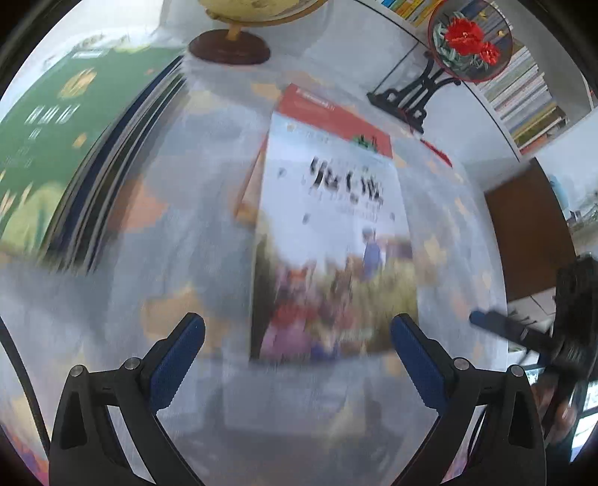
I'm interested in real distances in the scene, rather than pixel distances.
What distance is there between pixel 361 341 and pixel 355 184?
0.153 m

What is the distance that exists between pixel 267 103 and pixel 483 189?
738 mm

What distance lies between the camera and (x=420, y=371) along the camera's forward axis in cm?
7.1

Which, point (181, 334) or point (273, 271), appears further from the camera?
point (273, 271)

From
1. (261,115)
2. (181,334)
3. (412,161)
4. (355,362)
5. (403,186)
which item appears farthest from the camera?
(412,161)

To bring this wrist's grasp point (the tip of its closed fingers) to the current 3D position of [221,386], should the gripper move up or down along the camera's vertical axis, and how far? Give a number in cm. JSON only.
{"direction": "down", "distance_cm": 5.0}

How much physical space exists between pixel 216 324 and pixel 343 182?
0.565 ft

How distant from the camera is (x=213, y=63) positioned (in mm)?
228

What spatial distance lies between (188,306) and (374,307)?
0.475 feet

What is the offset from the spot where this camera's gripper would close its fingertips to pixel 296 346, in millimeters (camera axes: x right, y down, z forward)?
(0, 31, 16)

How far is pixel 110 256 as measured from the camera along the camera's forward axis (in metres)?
0.115

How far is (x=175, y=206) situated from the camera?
0.477 feet

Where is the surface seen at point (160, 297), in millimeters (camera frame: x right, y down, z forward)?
(-84, 30, 123)

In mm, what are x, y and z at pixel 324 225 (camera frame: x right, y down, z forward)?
(24, -20, 191)

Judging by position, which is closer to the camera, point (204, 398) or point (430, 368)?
point (430, 368)

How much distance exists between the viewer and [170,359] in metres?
0.069

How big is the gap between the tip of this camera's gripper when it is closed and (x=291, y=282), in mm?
33

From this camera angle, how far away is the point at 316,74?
32.4 centimetres

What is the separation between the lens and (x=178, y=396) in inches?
4.11

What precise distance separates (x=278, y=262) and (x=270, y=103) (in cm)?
18.9

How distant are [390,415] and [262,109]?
332mm

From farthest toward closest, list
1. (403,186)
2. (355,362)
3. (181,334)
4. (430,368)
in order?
(403,186), (355,362), (181,334), (430,368)

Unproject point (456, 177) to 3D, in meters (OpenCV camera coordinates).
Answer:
(0.363, -0.163, 0.411)

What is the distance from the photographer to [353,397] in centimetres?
14.7

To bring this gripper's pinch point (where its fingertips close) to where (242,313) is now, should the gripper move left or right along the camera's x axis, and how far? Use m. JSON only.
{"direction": "left", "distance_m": 0.035}

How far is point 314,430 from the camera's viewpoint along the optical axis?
12.7cm
